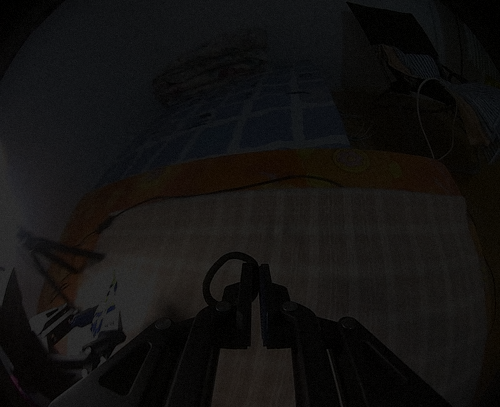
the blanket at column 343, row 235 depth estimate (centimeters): 18.8
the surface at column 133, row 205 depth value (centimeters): 32.7
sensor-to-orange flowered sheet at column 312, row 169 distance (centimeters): 27.3
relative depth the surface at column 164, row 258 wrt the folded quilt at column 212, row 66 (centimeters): -58.2
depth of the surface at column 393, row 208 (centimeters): 18.4
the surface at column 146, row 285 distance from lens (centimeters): 21.9
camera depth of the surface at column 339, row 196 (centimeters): 21.2
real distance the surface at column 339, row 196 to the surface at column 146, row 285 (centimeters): 27.4
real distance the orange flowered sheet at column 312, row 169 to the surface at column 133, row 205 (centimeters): 33.4
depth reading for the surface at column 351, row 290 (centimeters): 15.5
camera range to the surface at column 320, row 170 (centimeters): 26.9
